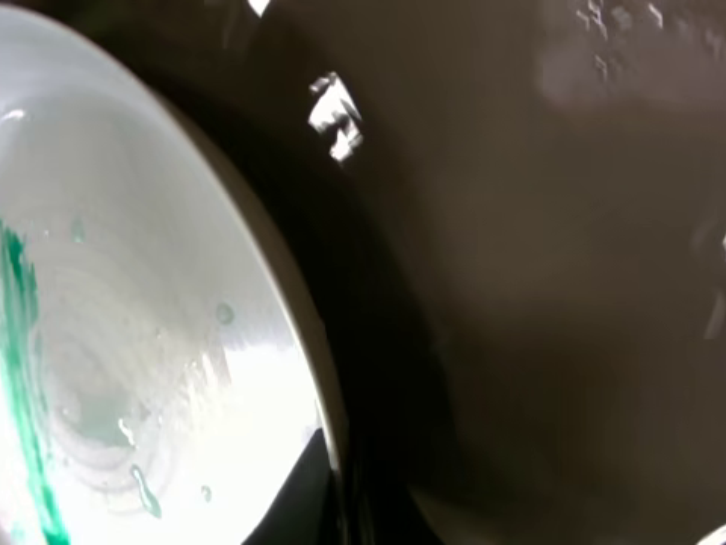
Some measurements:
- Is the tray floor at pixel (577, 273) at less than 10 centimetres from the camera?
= Yep
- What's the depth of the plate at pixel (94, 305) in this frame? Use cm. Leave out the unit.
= 12.4
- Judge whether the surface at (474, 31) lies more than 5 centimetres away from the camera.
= Yep
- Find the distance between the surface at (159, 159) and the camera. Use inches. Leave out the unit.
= 4.2
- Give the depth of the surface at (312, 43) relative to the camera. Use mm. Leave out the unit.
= 91
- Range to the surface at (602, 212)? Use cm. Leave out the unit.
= 7.5
